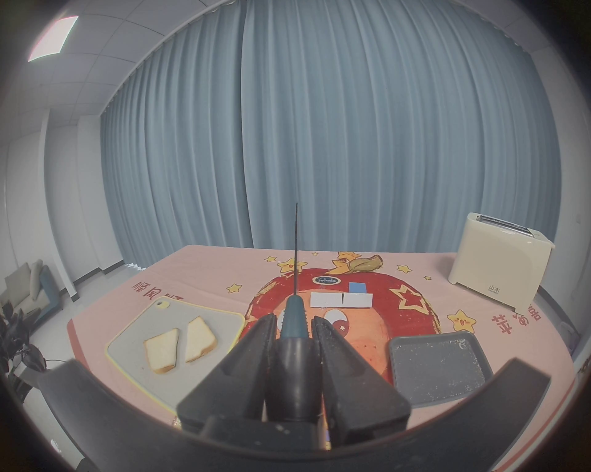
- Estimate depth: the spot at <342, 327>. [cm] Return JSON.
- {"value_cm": 23.9}
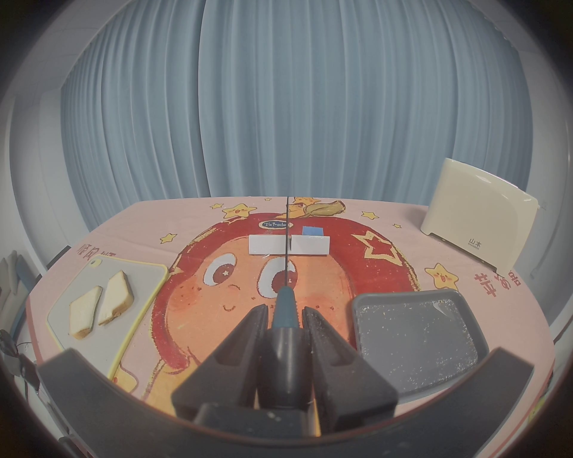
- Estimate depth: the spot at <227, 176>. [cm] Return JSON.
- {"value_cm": 91.7}
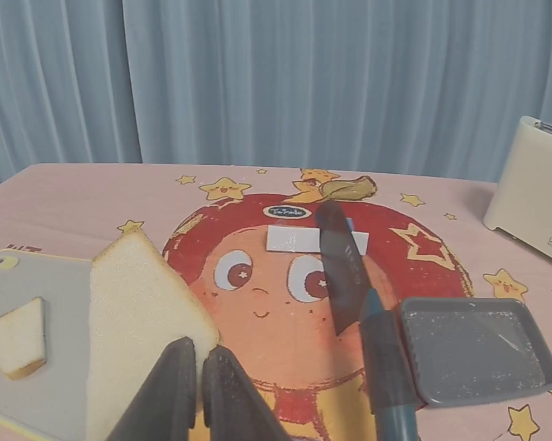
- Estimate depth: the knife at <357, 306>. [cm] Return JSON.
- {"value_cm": 21.9}
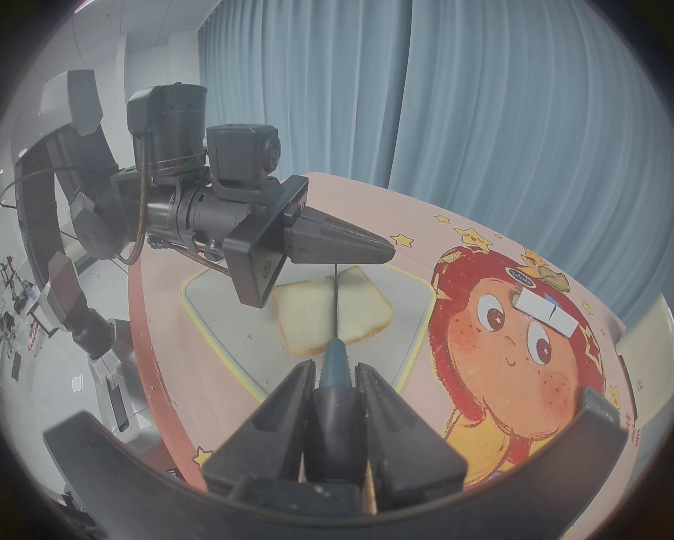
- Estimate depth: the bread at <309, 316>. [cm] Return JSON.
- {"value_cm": 15.8}
